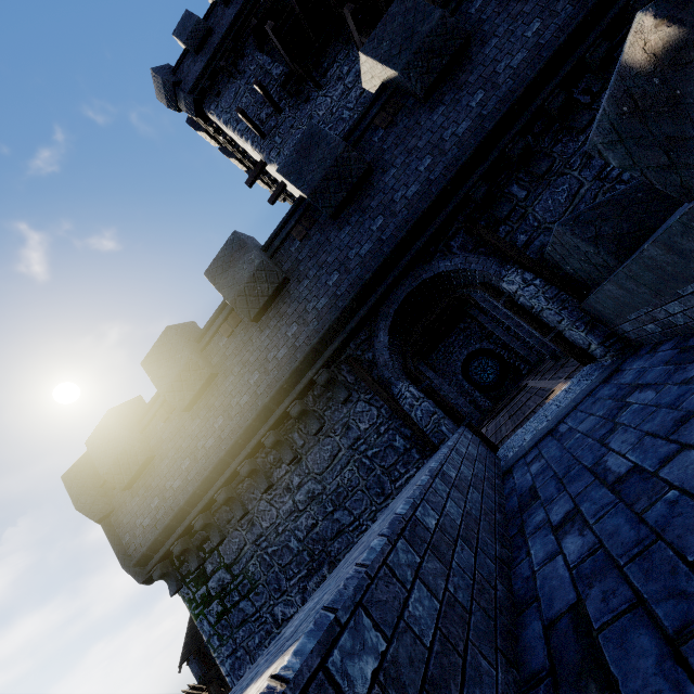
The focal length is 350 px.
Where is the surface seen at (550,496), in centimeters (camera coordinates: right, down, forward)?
(210, 154, 358)

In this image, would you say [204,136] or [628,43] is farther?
[204,136]

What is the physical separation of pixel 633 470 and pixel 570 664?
5.34 ft

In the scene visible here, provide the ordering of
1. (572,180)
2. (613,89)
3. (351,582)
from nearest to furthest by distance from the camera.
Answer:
(351,582), (613,89), (572,180)

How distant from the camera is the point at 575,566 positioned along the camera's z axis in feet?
7.54

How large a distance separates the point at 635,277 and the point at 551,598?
3.48 metres

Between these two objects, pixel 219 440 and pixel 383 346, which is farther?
pixel 219 440

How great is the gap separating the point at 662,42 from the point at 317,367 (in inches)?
260

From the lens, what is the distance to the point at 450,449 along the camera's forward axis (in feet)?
16.2

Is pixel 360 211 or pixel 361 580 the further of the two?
pixel 360 211

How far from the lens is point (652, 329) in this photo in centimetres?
470

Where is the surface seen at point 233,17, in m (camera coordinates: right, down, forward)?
(-5.27, -15.31, 16.14)

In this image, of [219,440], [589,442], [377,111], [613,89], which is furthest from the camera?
[219,440]

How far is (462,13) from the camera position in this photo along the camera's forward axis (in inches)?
279

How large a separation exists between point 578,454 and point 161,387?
8736 mm

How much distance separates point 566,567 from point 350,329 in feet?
18.5

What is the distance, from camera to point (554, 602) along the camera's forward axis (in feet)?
7.16

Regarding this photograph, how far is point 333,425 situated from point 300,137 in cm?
652

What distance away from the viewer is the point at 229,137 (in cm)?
1870

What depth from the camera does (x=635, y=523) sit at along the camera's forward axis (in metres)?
2.15

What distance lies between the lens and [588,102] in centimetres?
649

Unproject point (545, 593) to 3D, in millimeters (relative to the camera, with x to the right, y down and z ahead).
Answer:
(1331, 1650, 2320)

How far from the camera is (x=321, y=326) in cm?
770
